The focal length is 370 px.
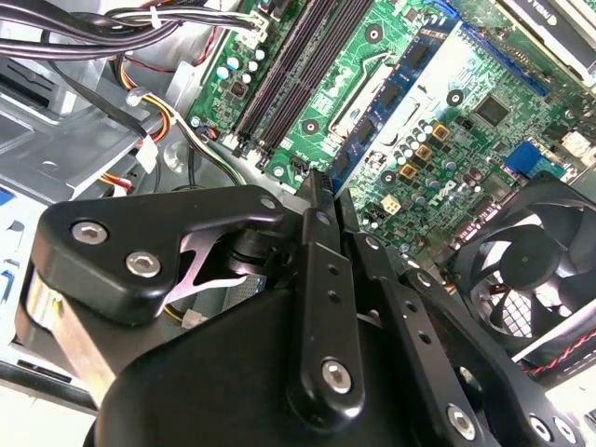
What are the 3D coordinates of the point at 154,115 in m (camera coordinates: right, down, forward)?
(-0.097, -0.071, 0.248)

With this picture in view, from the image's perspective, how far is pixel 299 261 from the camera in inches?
3.85

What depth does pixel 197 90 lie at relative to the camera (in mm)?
268

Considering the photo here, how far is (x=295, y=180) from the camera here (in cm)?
29.5

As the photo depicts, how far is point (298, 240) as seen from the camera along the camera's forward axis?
0.111 m

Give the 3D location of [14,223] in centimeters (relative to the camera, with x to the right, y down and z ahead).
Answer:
(-11.4, 0.1, 14.7)

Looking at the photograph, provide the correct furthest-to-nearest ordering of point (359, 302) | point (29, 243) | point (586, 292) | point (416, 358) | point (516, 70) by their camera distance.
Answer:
point (516, 70), point (586, 292), point (29, 243), point (359, 302), point (416, 358)

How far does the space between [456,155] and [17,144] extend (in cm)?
27.6

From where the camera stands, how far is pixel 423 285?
0.385 feet

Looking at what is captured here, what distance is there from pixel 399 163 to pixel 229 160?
13.2 cm

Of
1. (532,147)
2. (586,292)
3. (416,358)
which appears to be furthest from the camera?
(532,147)

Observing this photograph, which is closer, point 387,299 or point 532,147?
point 387,299

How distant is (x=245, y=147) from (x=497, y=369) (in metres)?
0.219

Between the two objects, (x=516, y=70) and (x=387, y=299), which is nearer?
(x=387, y=299)

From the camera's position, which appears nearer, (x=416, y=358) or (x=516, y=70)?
(x=416, y=358)

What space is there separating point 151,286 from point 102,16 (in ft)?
0.585

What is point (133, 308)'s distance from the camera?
2.72 inches

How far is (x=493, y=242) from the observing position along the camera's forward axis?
25.1 cm

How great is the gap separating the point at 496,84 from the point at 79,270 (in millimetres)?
282

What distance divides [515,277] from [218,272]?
0.190 meters

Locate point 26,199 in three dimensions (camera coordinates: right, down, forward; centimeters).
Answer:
(-10.6, -0.8, 14.3)

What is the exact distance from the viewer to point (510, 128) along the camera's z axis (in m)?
0.273

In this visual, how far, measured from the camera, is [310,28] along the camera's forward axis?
0.236 meters
